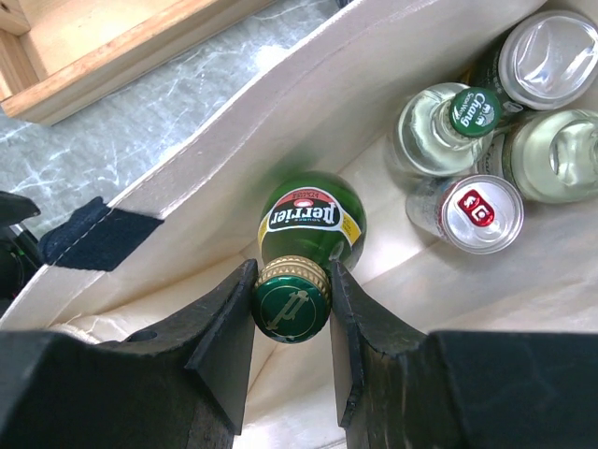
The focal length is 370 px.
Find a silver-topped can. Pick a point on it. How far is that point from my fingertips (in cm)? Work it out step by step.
Where the fingertips would meet: pixel (293, 268), depth ~ 14.9 cm
Silver-topped can: pixel (538, 69), depth ~ 21.0 cm
Ahead = object depth - fingertip depth = 21.0 - 14.9 = 6.1 cm
Right of the fingertips ~ 13.9 cm
Down from the fingertips ~ -10.7 cm
Total distance = sqrt(ahead**2 + right**2 + down**2) = sqrt(6.1**2 + 13.9**2 + (-10.7)**2) = 18.6 cm
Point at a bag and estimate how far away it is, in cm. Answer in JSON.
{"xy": [320, 111], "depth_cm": 18.4}
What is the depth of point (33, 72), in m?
0.39
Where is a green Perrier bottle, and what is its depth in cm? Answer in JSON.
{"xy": [312, 224], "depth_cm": 17.3}
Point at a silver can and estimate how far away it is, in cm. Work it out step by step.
Pixel: (474, 212)
Edges: (465, 177), (465, 251)
Apparent span = 251 - 177 = 74 px
Actual span ~ 4.8 cm
Depth = focal length * actual span / apparent span = 370 * 4.8 / 74 = 24.0 cm
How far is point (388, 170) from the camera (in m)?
0.36
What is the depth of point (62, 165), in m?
0.41
